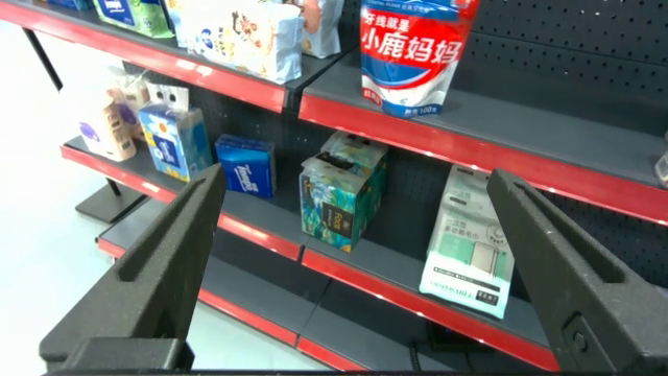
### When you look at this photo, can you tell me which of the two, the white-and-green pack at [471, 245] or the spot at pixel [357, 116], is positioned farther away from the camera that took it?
the white-and-green pack at [471, 245]

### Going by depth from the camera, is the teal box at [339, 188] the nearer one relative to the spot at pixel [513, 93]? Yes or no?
no

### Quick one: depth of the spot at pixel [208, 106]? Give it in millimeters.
Roughly 990 mm.

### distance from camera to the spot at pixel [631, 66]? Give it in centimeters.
Looks like 59 cm.

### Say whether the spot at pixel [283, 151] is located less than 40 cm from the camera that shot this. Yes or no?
no

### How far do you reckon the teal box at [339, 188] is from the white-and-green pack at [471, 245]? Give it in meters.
approx 0.31 m

